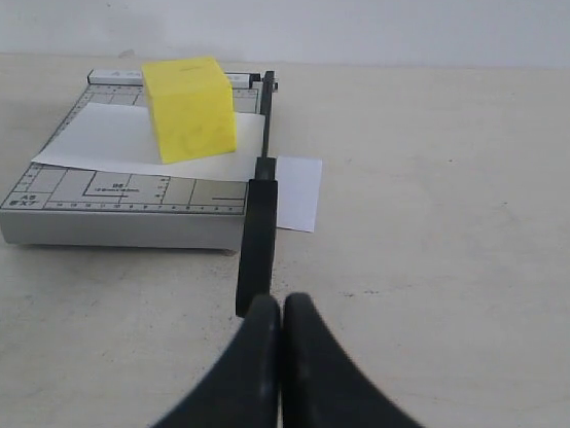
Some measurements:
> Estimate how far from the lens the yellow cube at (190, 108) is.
Approximately 15.0 inches.
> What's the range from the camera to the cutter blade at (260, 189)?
The depth is 12.9 inches.
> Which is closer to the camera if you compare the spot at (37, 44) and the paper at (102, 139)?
It's the paper at (102, 139).
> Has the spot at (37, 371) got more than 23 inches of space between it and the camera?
No
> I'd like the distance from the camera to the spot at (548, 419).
The depth is 11.1 inches.
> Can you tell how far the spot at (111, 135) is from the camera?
17.1 inches from the camera.
